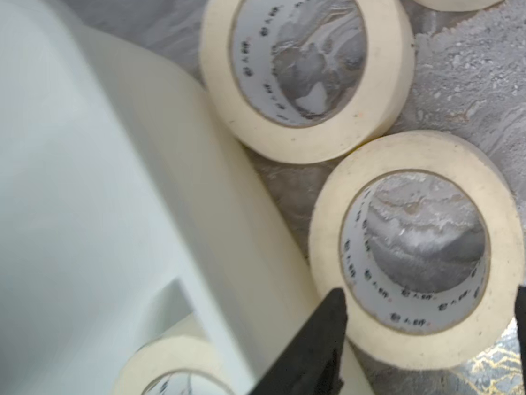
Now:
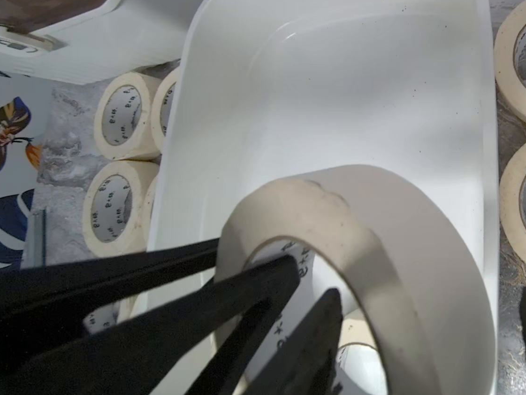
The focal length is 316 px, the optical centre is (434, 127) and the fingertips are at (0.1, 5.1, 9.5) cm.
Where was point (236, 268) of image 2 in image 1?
out of view
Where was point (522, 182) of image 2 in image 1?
[341, 256]
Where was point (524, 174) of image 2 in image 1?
[339, 244]
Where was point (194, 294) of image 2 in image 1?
out of view
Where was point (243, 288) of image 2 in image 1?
out of view
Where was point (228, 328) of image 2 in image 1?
out of view
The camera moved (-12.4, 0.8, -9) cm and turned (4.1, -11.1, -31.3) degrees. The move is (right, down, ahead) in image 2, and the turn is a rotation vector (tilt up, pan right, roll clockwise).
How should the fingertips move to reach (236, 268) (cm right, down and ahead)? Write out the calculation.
In image 1: out of view, so can't triangulate
Depth ≈ 12.5 cm
Right of the camera ≈ -7.8 cm
Down from the camera ≈ 5.2 cm
From the fingertips = (right, down, depth) − fingertips = (-7.8, 5.2, 12.5) − (0.1, 5.1, 9.5) = (-7.9, 0.1, 3.0) cm
Between the fingers? no
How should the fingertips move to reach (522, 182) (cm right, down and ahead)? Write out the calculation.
In image 1: (341, 256)
Lens distortion: small
With the camera's turn undone = (341, 256) rotated by (-4.1, 11.1, 31.3) degrees = (343, 224)
Shift in x = 343 − 522 = -179 px
Pixels from centre = 343 − 434 = -91 px
Depth = (focal length × move right − pixels from centre × move ahead) ÷ shift = (316 × (-12.4) − (-91) × (-9)) ÷ (-179) = (-3918.4 − 819) ÷ (-179) = -4737.4 ÷ (-179) = 26.5 cm
Right of the camera ≈ 7.5 cm
Down from the camera ≈ 4.3 cm
From the fingertips = (right, down, depth) − fingertips = (7.5, 4.3, 26.5) − (0.1, 5.1, 9.5) = (7.4, -0.8, 17.0) cm
Between the fingers? no
